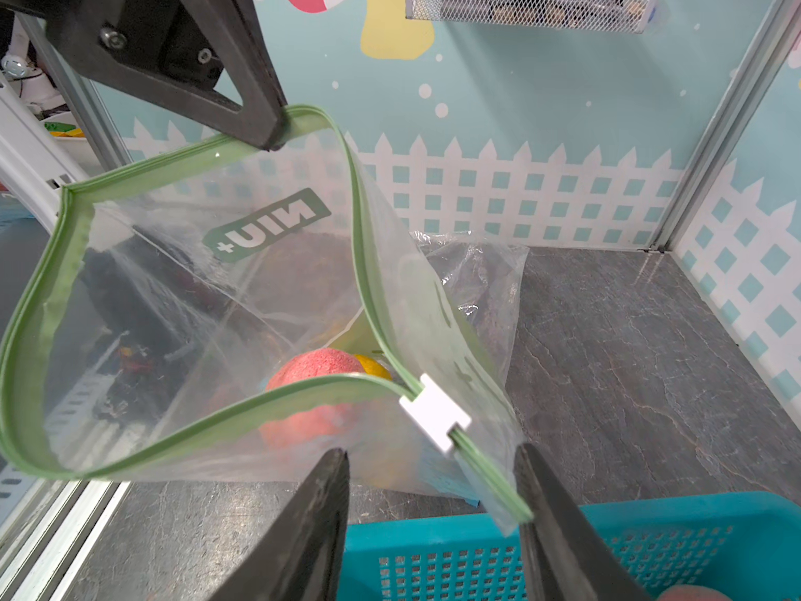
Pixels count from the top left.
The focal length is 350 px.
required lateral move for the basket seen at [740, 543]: right
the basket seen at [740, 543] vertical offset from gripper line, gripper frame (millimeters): down 189
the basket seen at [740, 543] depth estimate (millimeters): 257
